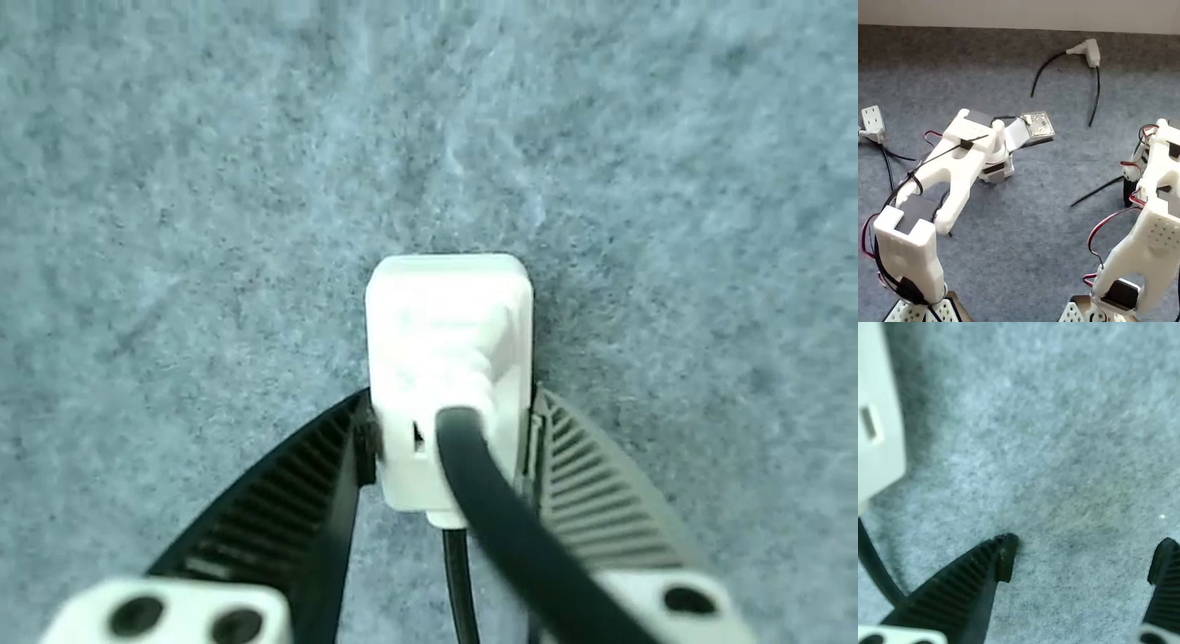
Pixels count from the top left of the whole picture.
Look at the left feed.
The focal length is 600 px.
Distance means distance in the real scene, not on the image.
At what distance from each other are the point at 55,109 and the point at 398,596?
133mm

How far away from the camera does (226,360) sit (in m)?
0.134

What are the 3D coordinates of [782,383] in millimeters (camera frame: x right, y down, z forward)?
(72, 13, 124)

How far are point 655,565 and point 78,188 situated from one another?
12.6 centimetres

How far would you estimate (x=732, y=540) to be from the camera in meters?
0.138

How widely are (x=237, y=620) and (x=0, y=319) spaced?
0.105m

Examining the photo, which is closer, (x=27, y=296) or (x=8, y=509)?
(x=27, y=296)

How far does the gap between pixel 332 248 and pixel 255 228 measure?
16mm

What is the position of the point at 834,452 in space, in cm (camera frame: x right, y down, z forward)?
(8.6, 2.8, 12.8)

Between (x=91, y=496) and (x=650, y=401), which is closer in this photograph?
(x=650, y=401)

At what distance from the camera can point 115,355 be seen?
137 millimetres

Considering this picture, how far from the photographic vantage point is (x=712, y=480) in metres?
0.133

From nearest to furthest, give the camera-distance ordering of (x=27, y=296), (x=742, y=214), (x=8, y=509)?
(x=742, y=214)
(x=27, y=296)
(x=8, y=509)

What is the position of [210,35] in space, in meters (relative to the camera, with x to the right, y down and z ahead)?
(-0.040, -0.053, 0.112)

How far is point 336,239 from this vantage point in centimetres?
12.2

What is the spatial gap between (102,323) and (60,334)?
0.037 ft

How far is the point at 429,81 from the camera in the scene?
0.363 ft

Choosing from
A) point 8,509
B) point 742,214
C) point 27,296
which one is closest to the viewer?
point 742,214

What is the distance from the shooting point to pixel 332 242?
0.122 meters

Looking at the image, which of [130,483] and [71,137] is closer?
[71,137]

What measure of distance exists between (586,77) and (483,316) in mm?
46

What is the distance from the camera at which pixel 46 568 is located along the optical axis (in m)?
0.161

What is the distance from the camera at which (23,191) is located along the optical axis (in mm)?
126
